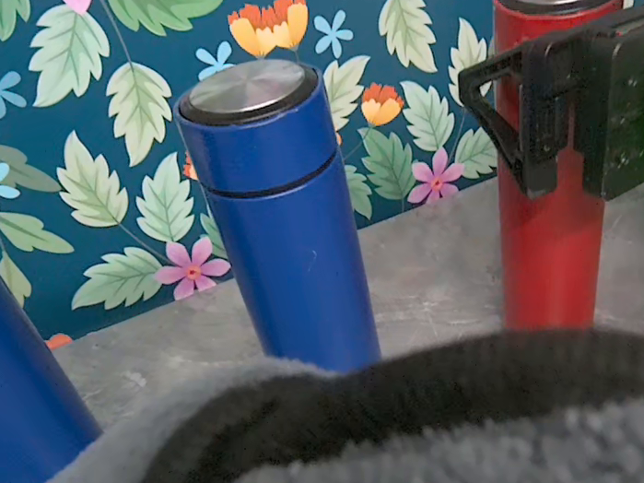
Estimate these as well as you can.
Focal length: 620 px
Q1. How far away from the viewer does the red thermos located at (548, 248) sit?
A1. Depth: 35 cm.

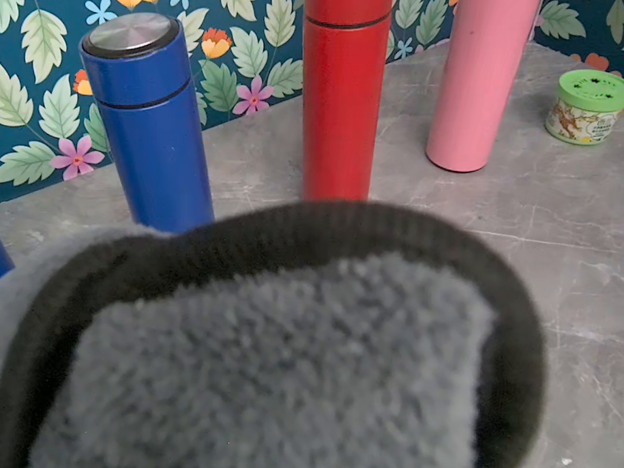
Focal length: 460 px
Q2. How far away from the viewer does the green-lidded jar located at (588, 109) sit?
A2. Depth: 53 cm.

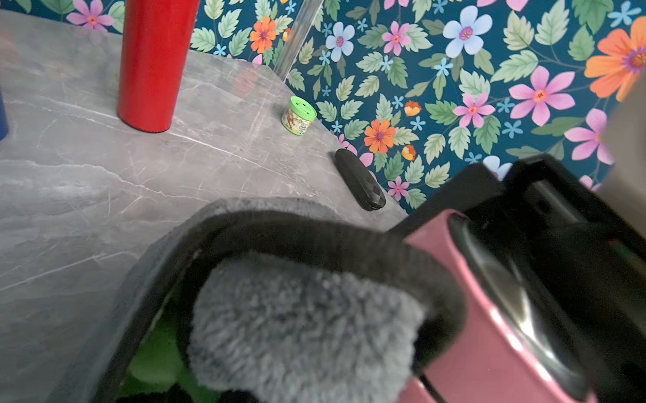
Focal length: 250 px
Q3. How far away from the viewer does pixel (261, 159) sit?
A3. Depth: 43 cm.

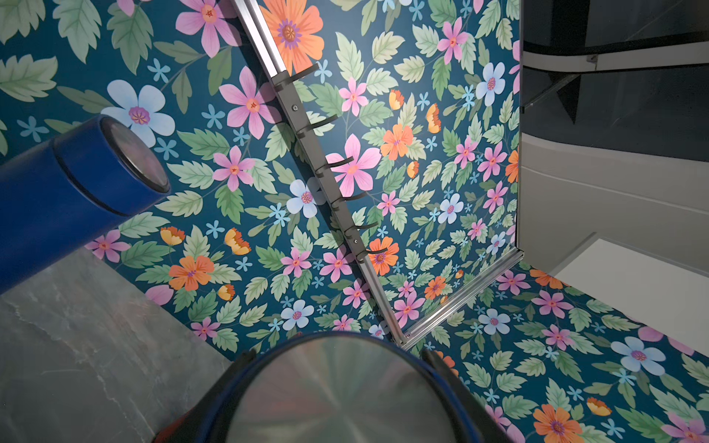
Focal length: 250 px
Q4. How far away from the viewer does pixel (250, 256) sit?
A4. Depth: 54 cm.

